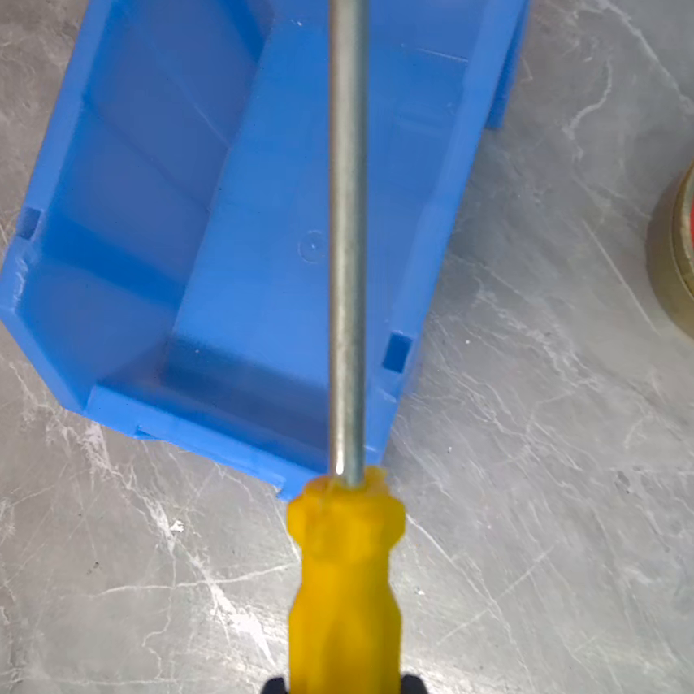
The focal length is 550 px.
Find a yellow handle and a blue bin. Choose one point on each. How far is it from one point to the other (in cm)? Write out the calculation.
Yellow handle: pixel (344, 524), depth ≈ 7.6 cm
Blue bin: pixel (161, 291), depth ≈ 28.4 cm
Offset in the image plane ≈ 11.7 cm
Depth offset = 28.4 - 7.6 = 20.8 cm
Straight-line distance = √(offset in the image plane² + depth offset²) = √(11.7² + 20.8²) = 23.9 cm
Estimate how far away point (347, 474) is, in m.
0.078
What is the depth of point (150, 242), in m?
0.263
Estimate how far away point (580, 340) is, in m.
0.273
